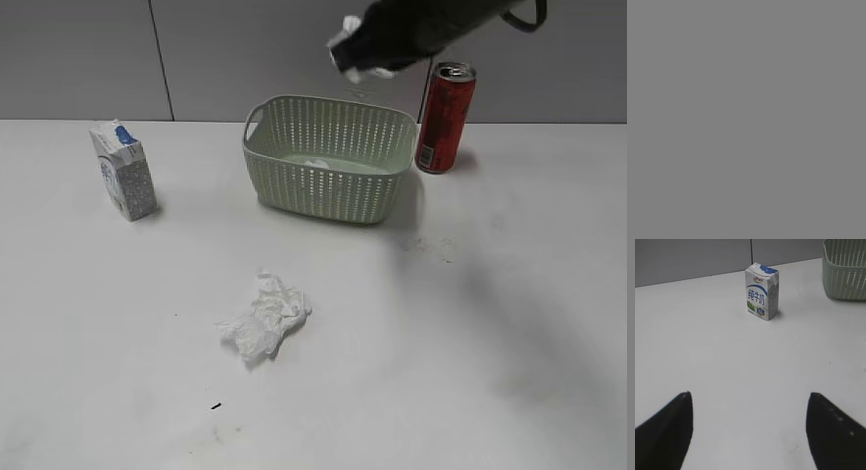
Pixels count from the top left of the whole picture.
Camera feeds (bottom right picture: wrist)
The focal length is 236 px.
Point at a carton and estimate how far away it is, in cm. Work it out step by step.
Position in the image: (761, 291)
Opposite edges: (761, 265), (761, 318)
Apparent size = 318 - 265 = 53 px
Real size ~ 10.7 cm
Distance = focal length * real size / apparent size = 236 * 10.7 / 53 = 47.6 cm
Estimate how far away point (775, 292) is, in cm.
47.9
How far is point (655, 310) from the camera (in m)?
0.57
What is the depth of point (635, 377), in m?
0.43
